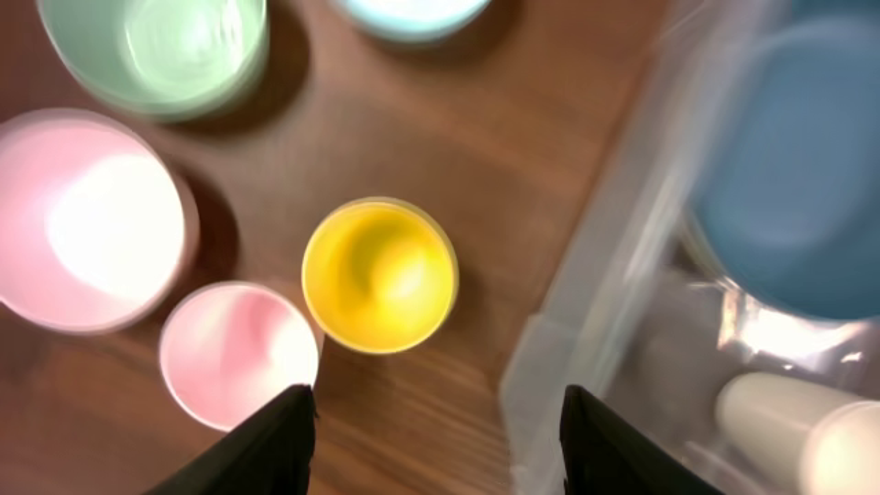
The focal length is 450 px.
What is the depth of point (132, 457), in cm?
30.5
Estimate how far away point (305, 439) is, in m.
0.090
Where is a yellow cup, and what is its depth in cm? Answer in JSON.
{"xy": [380, 266], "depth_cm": 30.4}
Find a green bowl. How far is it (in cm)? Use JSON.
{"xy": [167, 55], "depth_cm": 28.8}
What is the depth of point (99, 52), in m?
0.284
